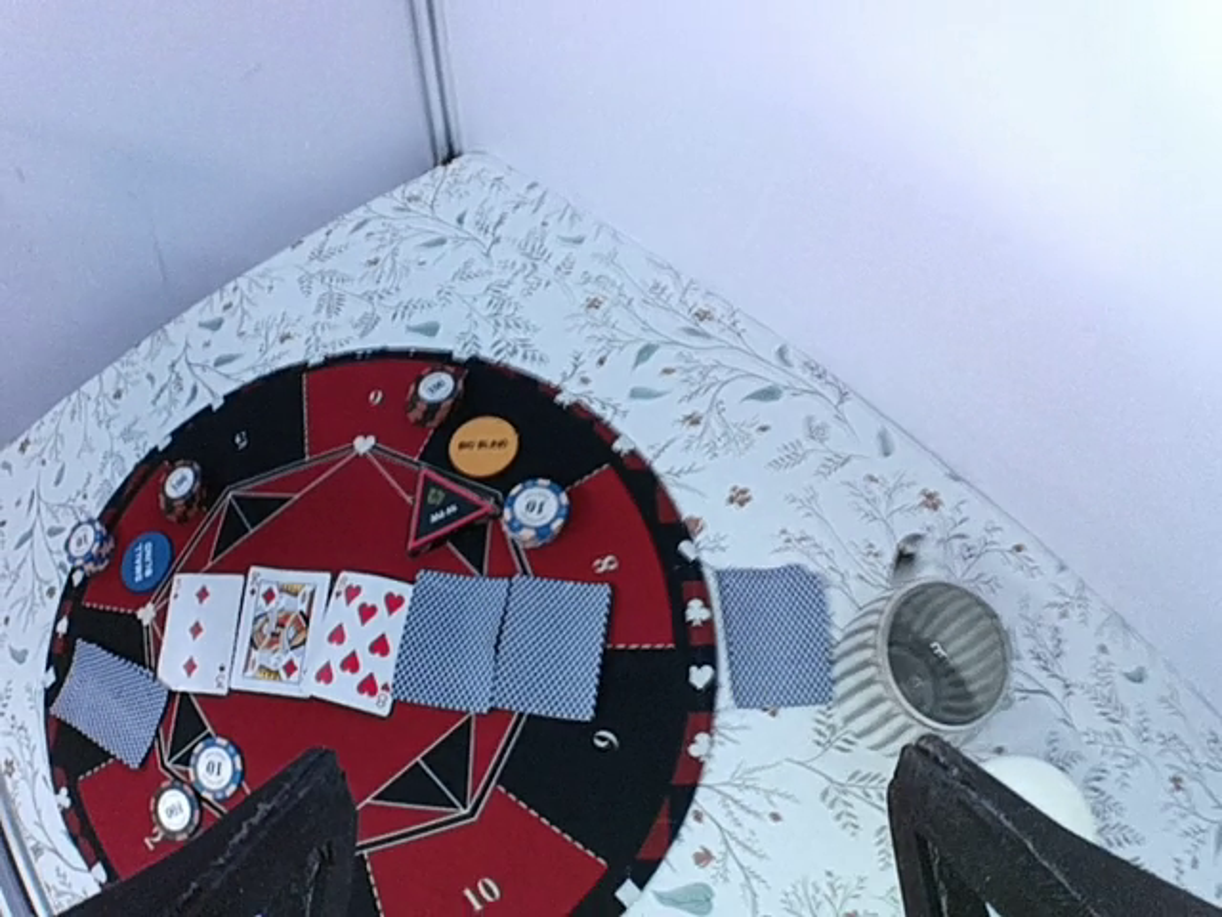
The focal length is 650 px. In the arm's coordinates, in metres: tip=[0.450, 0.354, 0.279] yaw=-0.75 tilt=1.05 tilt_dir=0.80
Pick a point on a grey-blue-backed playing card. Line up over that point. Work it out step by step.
Grey-blue-backed playing card: at (111, 698)
Where the gripper would land: (611, 835)
Error right in the image ≈ -0.341 m
Error up in the image ≈ 0.051 m
Image right, in the arm's axes = (cos(yaw), sin(yaw)) = (cos(-0.75), sin(-0.75)) = (0.732, -0.682)
Image up, in the arm's axes = (-sin(yaw), cos(yaw)) = (0.682, 0.732)
Move = error right × image right + error up × image up = -0.341 × (0.732, -0.682) + 0.051 × (0.682, 0.732) = (-0.215, 0.270) m
Goal = tip + move = (0.450, 0.354) + (-0.215, 0.270) = (0.235, 0.624) m
Length of the move = √((-0.215)² + 0.270²) = 0.345 m
Already lined up (within 0.02 m)? 0.345 ≥ 0.02, so no
